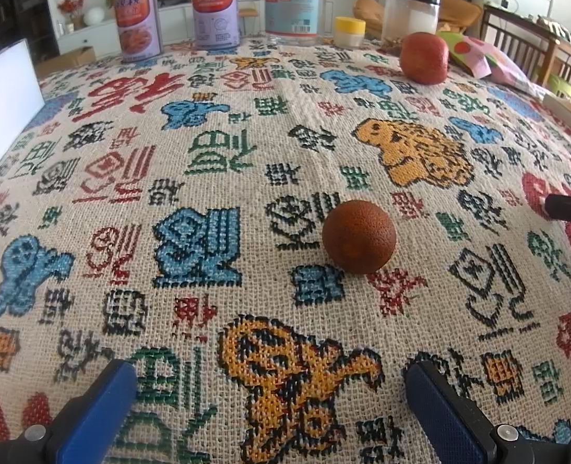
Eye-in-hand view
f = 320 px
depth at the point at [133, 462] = 80 mm.
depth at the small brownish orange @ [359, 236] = 124 mm.
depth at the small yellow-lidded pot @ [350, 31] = 407 mm.
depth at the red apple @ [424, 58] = 303 mm.
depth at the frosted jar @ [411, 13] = 381 mm.
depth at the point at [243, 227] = 157 mm.
